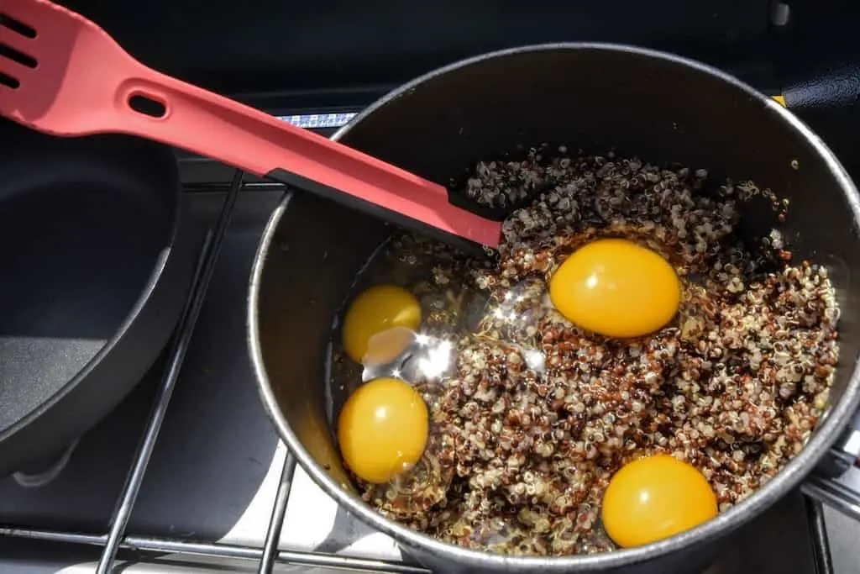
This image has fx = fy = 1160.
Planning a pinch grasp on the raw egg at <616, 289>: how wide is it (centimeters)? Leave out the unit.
4.1
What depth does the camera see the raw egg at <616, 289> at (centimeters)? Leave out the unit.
35.7
